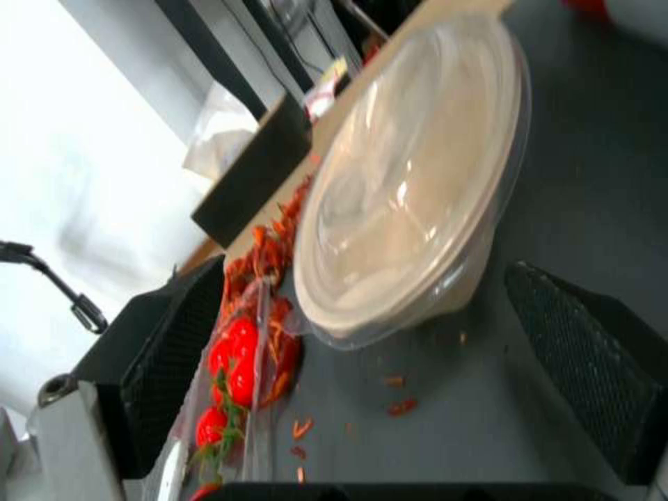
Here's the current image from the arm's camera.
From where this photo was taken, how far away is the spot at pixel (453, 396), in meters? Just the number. 0.190
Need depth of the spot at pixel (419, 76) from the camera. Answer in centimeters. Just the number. 25.0
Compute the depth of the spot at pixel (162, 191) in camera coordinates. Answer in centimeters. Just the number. 68.1
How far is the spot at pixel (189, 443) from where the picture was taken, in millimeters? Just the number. 345
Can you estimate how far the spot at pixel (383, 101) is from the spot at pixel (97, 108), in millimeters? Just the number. 635
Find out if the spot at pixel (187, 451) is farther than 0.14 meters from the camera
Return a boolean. True
